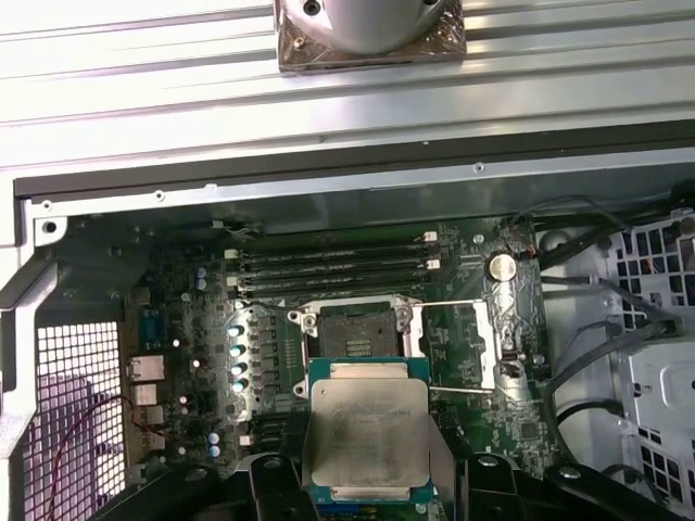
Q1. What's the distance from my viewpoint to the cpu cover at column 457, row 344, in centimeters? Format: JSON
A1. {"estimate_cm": 32.4}

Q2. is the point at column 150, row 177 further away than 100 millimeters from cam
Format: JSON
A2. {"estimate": true}

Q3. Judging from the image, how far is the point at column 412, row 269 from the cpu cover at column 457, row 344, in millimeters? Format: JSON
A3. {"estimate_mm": 66}

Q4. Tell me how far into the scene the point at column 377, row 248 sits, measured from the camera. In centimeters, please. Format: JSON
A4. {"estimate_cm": 32.9}

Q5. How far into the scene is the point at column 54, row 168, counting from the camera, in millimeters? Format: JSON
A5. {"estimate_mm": 360}

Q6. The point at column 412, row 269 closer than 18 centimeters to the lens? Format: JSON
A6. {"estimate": false}

